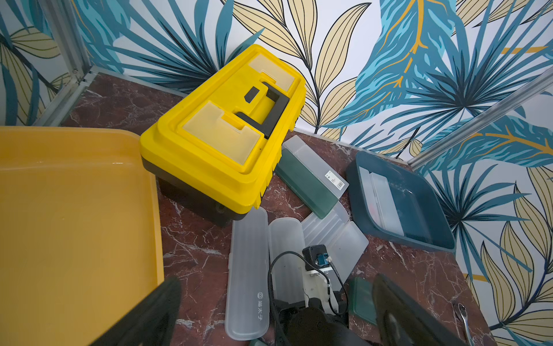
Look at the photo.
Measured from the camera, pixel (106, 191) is 33.5 cm away.
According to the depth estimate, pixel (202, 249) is 36.2 cm from the camera.
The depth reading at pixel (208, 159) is 25.0 cm.
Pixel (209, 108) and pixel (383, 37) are 47.0 cm apart.
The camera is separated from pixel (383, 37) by 48.3 cm.
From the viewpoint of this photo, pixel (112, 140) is 33.2 cm away.
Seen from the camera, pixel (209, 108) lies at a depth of 29.5 cm.
